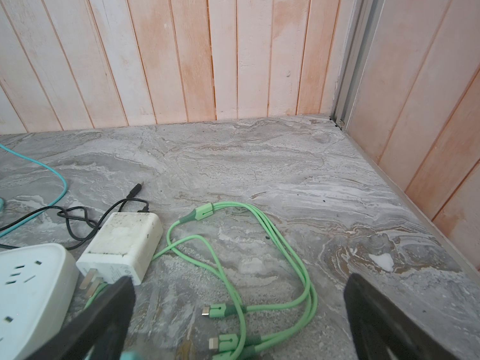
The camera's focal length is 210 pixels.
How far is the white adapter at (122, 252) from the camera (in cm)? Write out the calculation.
True span ≈ 5.7 cm
Edges: (92, 239), (148, 264)
Span in pixels = sqrt((148 - 92)^2 + (264 - 239)^2) = 61 px
Distance from the camera = focal length * true span / span in pixels = 210 * 5.7 / 61 = 19.6 cm
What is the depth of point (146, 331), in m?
0.174
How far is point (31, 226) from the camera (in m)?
0.259
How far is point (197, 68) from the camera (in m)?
0.438
